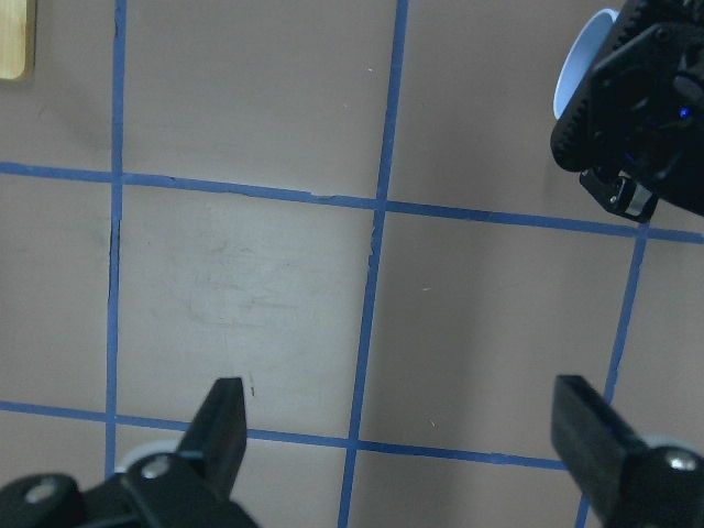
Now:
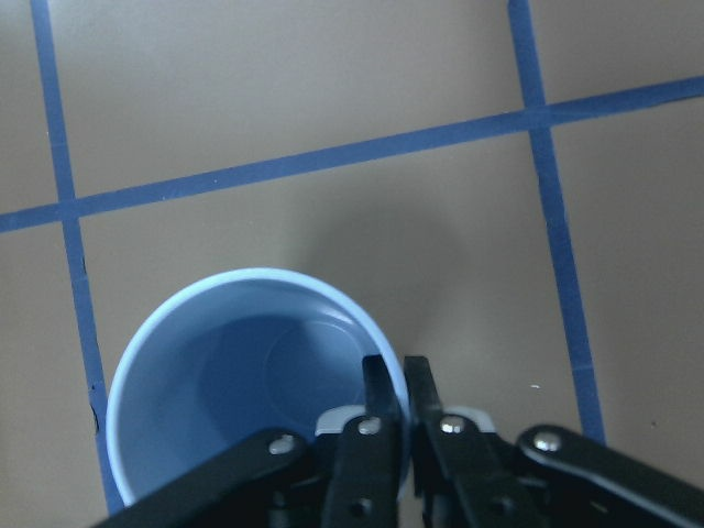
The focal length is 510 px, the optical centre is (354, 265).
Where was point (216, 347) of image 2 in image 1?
out of view
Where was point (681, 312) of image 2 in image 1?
[450, 69]
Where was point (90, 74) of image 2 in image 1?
out of view
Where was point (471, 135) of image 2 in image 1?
out of view
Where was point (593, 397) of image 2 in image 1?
[398, 99]
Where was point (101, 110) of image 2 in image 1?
out of view
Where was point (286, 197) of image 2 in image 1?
out of view
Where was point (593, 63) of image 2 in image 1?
out of view
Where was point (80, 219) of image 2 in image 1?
out of view
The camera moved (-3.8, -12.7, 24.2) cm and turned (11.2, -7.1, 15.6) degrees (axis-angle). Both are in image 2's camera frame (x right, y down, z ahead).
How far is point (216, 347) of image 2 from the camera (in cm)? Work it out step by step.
In image 1: out of view, so can't triangulate
Depth ≈ 18.5 cm
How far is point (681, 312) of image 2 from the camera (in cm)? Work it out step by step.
In image 1: (450, 69)
Lens distortion: small
With the camera's turn undone = (450, 69) rotated by (-11.2, 7.1, -15.6) degrees = (467, 146)
Shift in x = 467 - 681 = -214 px
Pixels from centre = 467 - 354 = 113 px
Depth = (focal length * move right - pixels from centre * move ahead) / shift = (510 * (-3.8) - 113 * 24.2) / (-214) = (-1938 - 2734.6) / (-214) = -4672.6 / (-214) = 21.8 cm
